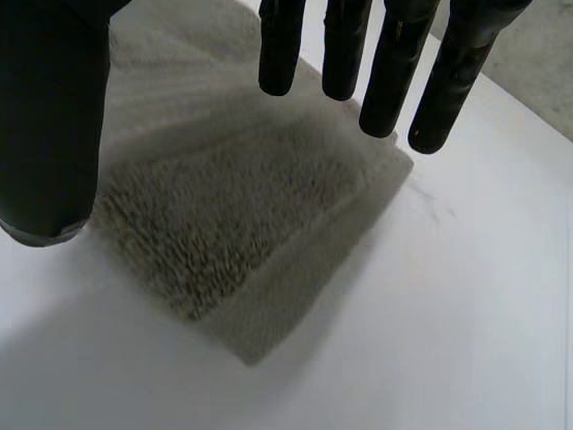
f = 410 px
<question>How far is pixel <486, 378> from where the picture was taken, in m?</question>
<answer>0.18 m from the camera.</answer>
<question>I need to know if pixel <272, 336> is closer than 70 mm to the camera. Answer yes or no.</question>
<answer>No.</answer>
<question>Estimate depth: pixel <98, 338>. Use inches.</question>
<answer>Around 5 in.</answer>
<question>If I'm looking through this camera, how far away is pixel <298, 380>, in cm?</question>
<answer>Close to 14 cm.</answer>
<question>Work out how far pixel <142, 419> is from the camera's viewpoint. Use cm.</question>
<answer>11 cm, roughly.</answer>
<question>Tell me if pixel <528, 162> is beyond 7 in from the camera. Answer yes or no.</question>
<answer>Yes.</answer>
